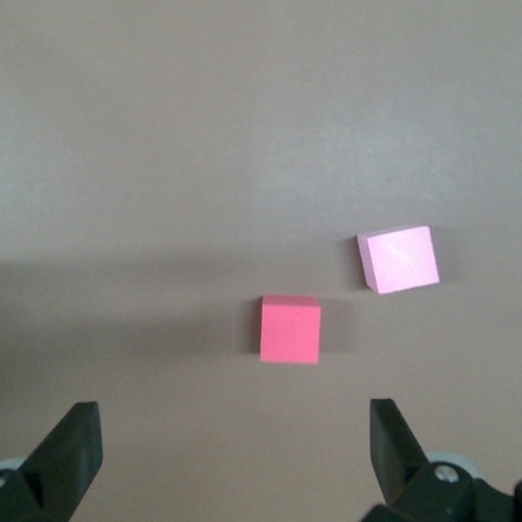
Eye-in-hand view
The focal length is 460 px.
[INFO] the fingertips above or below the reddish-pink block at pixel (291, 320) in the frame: Below.
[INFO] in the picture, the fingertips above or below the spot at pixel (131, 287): Below.
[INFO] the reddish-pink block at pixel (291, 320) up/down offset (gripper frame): Down: 5.7 centimeters.
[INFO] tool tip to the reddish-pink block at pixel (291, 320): 30.7 centimeters.
